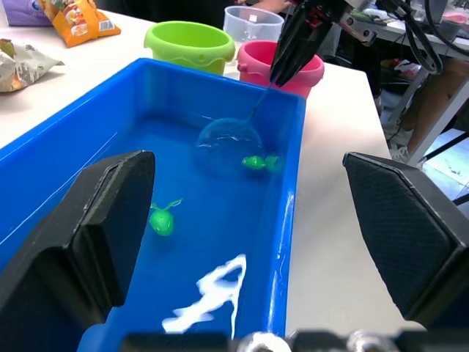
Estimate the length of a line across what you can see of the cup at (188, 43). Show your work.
Real span ≈ 11.4 cm
Edges: (146, 33), (234, 55)
Apparent span = sqrt((234 - 146)^2 + (55 - 33)^2) = 91 px
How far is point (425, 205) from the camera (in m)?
0.061
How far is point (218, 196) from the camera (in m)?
0.265
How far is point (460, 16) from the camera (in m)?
1.040
